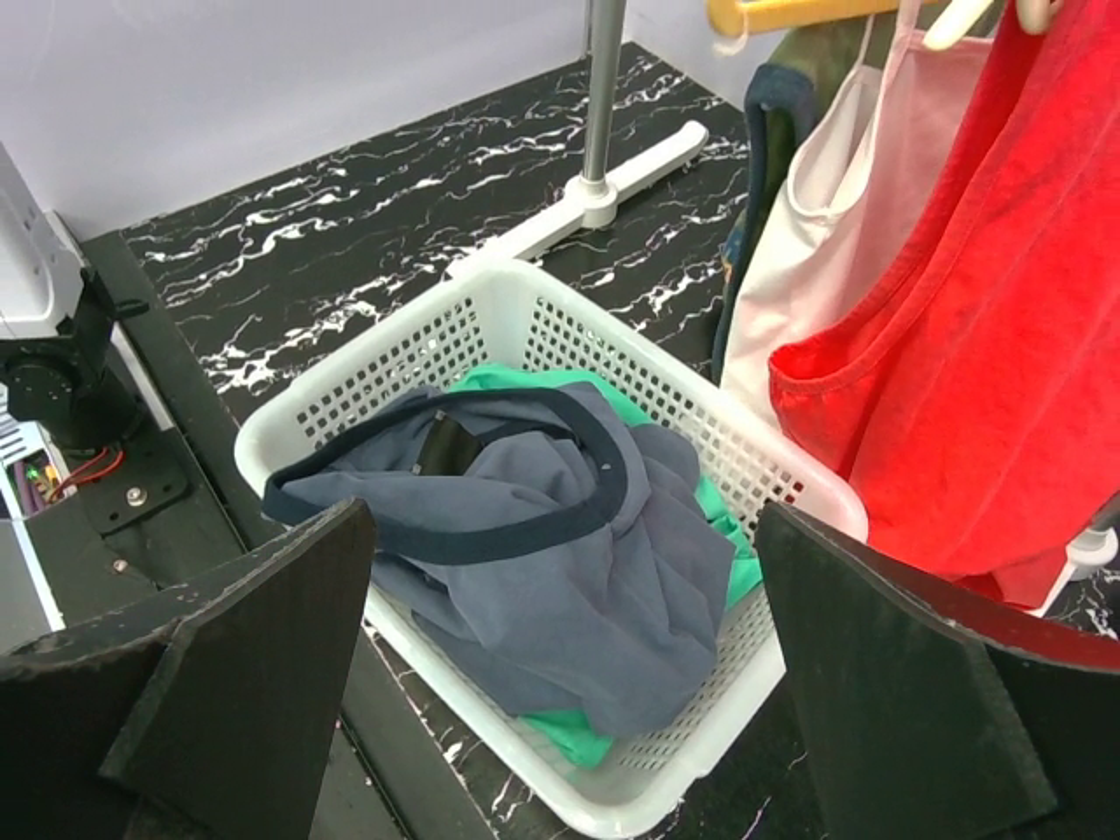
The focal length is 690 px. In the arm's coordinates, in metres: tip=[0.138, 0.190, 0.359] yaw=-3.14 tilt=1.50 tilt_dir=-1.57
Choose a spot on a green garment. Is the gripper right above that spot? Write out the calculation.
Green garment: pixel (569, 730)
Where the gripper would land: (551, 759)
Gap right in the image ≈ 0.010 m
Gap up in the image ≈ 0.019 m
Image right, in the arm's axes = (cos(yaw), sin(yaw)) = (cos(-3.14), sin(-3.14)) = (-1.000, -0.002)
Image up, in the arm's axes = (-sin(yaw), cos(yaw)) = (0.002, -1.000)
Move = gap right · image right + gap up · image up = 0.010 · (-1.000, -0.002) + 0.019 · (0.002, -1.000) = (-0.010, -0.019) m
Goal = tip + move = (0.138, 0.190) + (-0.010, -0.019) = (0.128, 0.171) m
Distance to move = √((-0.010)² + (-0.019)²) = 0.021 m
Lined up (within 0.02 m)? 0.021 ≥ 0.02, so no
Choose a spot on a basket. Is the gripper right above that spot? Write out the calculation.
Basket: pixel (508, 314)
Where the gripper would land: (551, 759)
Gap right in the image ≈ -0.038 m
Gap up in the image ≈ 0.332 m
Image right, in the arm's axes = (cos(yaw), sin(yaw)) = (cos(-3.14), sin(-3.14)) = (-1.000, -0.002)
Image up, in the arm's axes = (-sin(yaw), cos(yaw)) = (0.002, -1.000)
Move = gap right · image right + gap up · image up = -0.038 · (-1.000, -0.002) + 0.332 · (0.002, -1.000) = (0.039, -0.332) m
Goal = tip + move = (0.138, 0.190) + (0.039, -0.332) = (0.177, -0.142) m
Distance to move = √(0.039² + (-0.332)²) = 0.334 m
Lined up (within 0.02 m)? 0.334 ≥ 0.02, so no
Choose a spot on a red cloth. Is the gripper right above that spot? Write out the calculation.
Red cloth: pixel (958, 398)
Where the gripper would land: (551, 759)
Gap right in the image ≈ 0.212 m
Gap up in the image ≈ 0.152 m
Image right, in the arm's axes = (cos(yaw), sin(yaw)) = (cos(-3.14), sin(-3.14)) = (-1.000, -0.002)
Image up, in the arm's axes = (-sin(yaw), cos(yaw)) = (0.002, -1.000)
Move = gap right · image right + gap up · image up = 0.212 · (-1.000, -0.002) + 0.152 · (0.002, -1.000) = (-0.212, -0.152) m
Goal = tip + move = (0.138, 0.190) + (-0.212, -0.152) = (-0.074, 0.038) m
Distance to move = √((-0.212)² + (-0.152)²) = 0.261 m
Lined up (within 0.02 m)? 0.261 ≥ 0.02, so no
